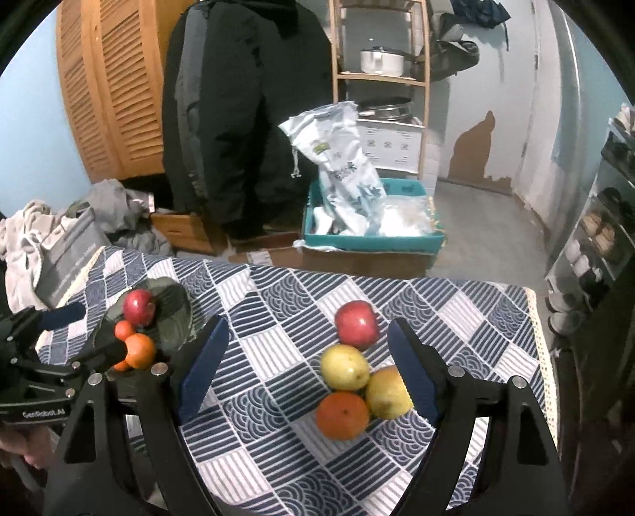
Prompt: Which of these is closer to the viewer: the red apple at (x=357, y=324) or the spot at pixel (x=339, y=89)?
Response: Looks like the red apple at (x=357, y=324).

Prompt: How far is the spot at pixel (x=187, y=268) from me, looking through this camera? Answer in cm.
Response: Roughly 48.2 cm.

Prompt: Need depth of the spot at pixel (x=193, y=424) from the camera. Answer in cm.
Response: I'd say 25.0 cm.

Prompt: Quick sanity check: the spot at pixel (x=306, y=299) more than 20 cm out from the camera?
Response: Yes.

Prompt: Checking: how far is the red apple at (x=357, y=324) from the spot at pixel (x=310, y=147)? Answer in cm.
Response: Just about 40.3 cm.

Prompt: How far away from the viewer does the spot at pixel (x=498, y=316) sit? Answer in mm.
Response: Estimated at 338 mm.

